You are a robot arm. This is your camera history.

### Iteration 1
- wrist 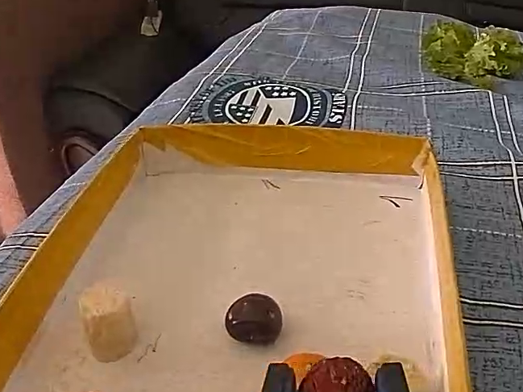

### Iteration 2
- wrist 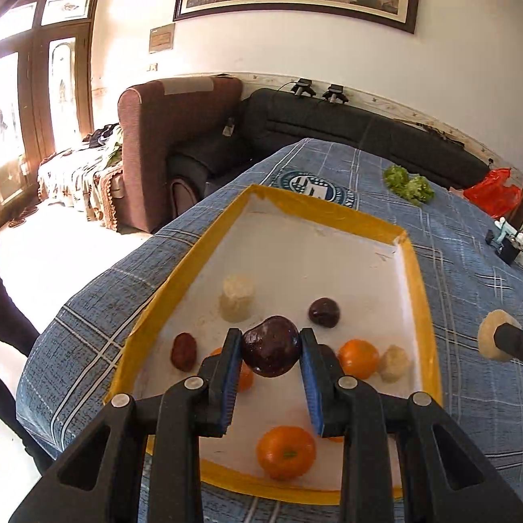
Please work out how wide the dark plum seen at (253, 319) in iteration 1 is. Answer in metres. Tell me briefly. About 0.030 m, judging by the image.
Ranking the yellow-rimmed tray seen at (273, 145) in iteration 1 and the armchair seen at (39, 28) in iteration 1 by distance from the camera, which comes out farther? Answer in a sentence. The armchair lies farther out.
